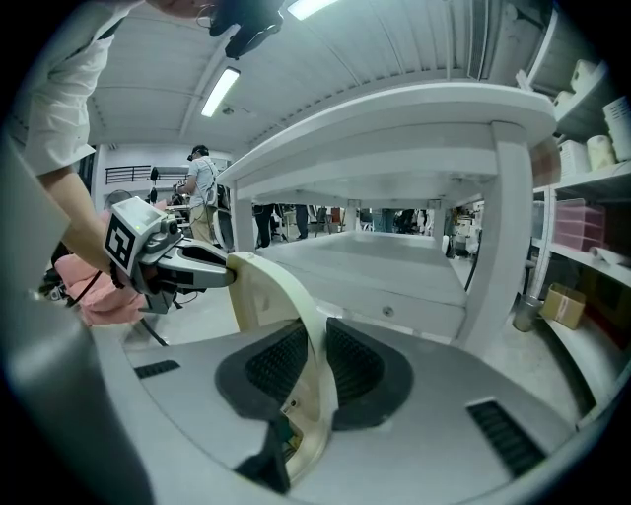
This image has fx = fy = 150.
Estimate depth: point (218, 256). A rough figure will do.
The camera is 21 cm from point (218, 256).
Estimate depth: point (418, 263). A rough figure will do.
The camera is 27 cm from point (418, 263).
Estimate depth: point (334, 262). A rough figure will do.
The camera is 29 cm from point (334, 262).
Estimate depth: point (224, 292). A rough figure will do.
The camera is 129 cm from point (224, 292).
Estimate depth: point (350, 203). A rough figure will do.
The camera is 87 cm from point (350, 203).
